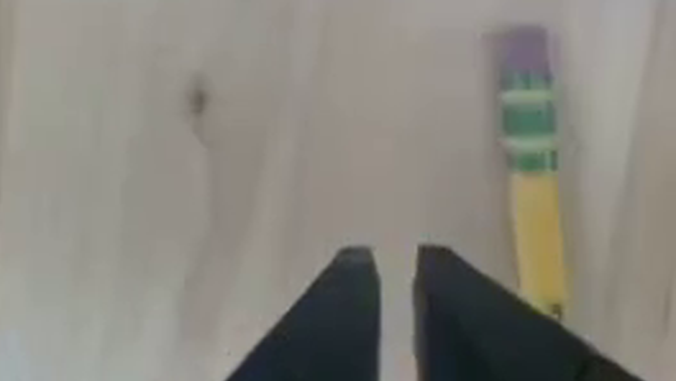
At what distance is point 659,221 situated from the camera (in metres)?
0.121

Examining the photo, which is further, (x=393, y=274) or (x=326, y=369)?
(x=393, y=274)

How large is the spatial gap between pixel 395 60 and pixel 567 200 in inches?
1.25

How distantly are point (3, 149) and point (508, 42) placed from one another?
0.074 meters

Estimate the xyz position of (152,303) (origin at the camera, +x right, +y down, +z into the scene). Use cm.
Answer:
(-2.7, 1.7, 12.3)

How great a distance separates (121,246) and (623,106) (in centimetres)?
7.5

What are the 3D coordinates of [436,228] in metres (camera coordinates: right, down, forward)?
(0.014, 0.005, 0.121)

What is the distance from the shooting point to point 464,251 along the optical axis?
0.399ft

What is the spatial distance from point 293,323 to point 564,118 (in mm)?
56

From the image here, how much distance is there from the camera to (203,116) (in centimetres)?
11.8

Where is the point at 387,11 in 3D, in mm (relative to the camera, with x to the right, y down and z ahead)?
(7, -25, 116)

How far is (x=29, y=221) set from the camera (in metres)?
0.121

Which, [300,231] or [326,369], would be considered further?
[300,231]

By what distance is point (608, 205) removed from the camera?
4.75 inches

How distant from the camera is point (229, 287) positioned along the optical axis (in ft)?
0.402

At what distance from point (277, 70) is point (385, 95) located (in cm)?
1.6

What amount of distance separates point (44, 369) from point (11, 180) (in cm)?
2.9

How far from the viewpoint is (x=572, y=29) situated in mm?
117

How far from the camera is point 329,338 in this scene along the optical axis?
0.263ft

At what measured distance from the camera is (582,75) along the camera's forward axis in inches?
4.63
